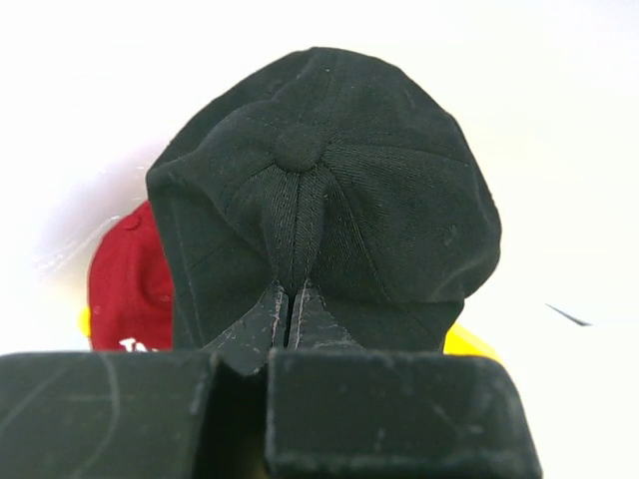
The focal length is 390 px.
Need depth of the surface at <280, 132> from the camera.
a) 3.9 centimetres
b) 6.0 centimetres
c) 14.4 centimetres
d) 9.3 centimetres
c
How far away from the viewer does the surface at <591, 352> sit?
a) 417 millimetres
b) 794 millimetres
a
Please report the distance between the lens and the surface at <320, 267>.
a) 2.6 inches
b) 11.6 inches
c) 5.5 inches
c
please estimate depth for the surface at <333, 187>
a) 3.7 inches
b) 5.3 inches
b
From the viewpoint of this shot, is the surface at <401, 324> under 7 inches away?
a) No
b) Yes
b
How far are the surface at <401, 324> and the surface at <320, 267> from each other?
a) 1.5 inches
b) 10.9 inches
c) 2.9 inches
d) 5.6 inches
a
